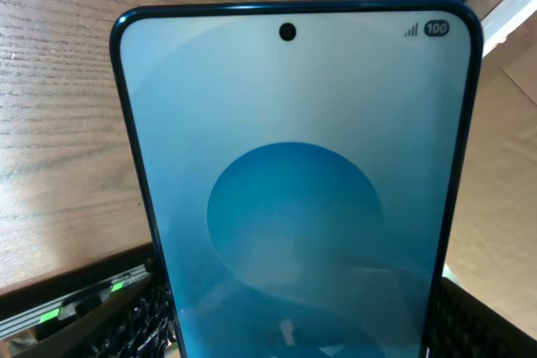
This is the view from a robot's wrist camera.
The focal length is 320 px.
Operator: Which one, up or down in the camera frame, makes the tool point straight at the phone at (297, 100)? Reply in plain English.
Robot: It's up.
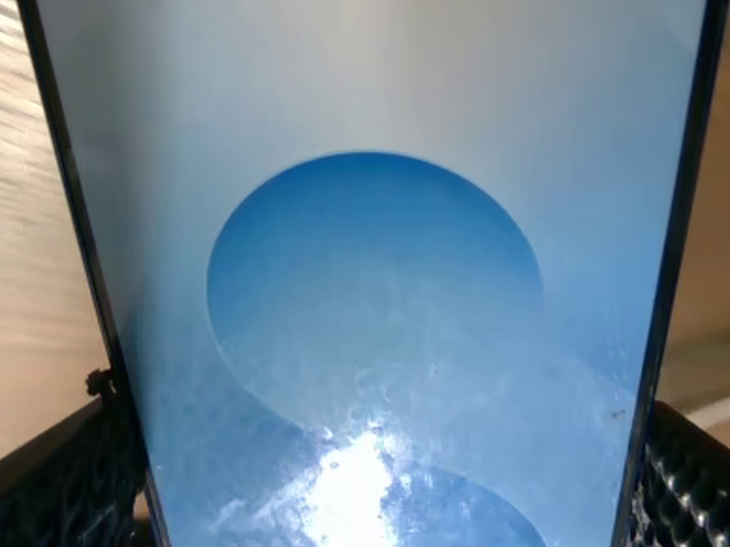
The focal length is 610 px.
Operator: Which one, up or down in the camera frame, makes the tool point straight at the phone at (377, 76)? Reply in plain English.
Robot: It's up.
